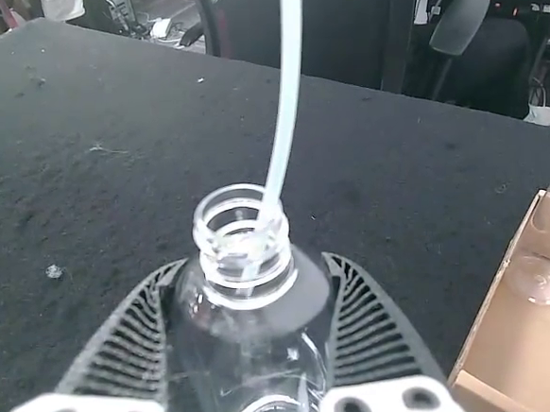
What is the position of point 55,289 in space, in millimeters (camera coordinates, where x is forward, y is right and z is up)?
(289, -147, -56)

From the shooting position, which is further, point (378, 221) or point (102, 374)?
point (378, 221)

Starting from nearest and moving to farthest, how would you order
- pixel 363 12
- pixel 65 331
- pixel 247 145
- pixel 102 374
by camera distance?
pixel 102 374 → pixel 65 331 → pixel 247 145 → pixel 363 12

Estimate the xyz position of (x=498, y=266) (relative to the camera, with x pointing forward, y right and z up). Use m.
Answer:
(0.287, 0.148, -0.040)

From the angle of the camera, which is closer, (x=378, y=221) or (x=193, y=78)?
(x=378, y=221)

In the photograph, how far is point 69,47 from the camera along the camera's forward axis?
0.509 m

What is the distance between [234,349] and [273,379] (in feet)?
0.042

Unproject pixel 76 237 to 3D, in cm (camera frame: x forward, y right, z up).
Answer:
(31.6, -14.6, -2.3)

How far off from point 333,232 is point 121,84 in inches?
11.10

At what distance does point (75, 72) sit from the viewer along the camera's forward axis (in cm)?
46.7

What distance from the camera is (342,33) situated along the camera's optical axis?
2.215ft

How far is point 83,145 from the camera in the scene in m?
0.383

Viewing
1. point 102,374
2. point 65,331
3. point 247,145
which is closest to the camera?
point 102,374

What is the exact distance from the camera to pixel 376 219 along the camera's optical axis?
315mm

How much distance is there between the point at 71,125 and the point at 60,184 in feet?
0.260

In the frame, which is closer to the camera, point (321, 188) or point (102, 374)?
point (102, 374)

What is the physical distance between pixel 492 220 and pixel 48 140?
0.379m

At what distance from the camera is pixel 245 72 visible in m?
0.448

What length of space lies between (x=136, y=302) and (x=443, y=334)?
209 millimetres

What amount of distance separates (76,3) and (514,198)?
1.796m

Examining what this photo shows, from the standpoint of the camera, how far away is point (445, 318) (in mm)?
263

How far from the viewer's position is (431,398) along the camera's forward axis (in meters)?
0.077

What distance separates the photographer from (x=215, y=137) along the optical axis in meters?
0.382
